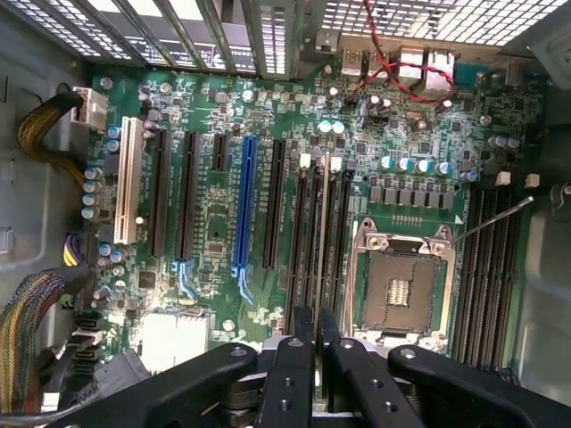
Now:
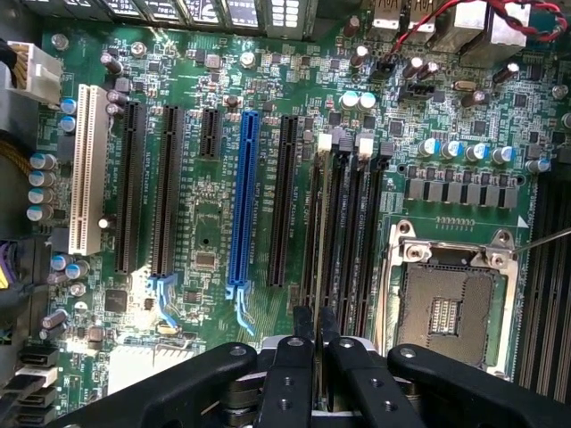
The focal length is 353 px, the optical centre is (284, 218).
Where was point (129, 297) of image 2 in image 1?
[157, 277]
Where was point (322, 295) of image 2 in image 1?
[304, 275]
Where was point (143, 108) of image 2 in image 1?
[169, 133]
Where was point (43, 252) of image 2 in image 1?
[93, 242]
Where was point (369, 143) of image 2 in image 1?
[338, 160]
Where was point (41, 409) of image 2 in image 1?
[91, 361]
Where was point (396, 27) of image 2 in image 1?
[358, 74]
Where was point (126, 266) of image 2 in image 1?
[156, 252]
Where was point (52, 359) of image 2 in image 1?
[99, 324]
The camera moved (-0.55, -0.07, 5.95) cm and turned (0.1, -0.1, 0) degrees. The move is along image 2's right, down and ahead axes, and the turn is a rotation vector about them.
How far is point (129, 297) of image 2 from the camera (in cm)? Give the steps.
Same point in image 1: (157, 277)
Lens distortion: small
Without the rotation = (157, 277) rotated by (-0.1, 0.1, 0) degrees = (158, 278)
Disparity in x = 158 - 129 = 29 px
Pixels from centre = 158 - 284 = -126 px
Depth = (focal length * move right - pixels from centre * move ahead) / disparity = (353 * (-0.55) - (-126) * 5.95) / 29 = (-194.15 - (-749.7)) / 29 = 555.55 / 29 = 19.2 cm
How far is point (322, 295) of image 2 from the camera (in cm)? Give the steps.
Same point in image 1: (304, 275)
Lens distortion: small
Without the rotation = (304, 275) rotated by (-0.1, 0.1, 0) degrees = (305, 276)
Disparity in y = 276 - 295 = -19 px
Pixels from centre = 276 - 218 = 58 px
Depth = (focal length * move down - pixels from centre * move ahead) / disparity = (353 * (-0.07) - 58 * 5.95) / (-19) = (-24.71 - 345.1) / (-19) = -369.81 / (-19) = 19.5 cm
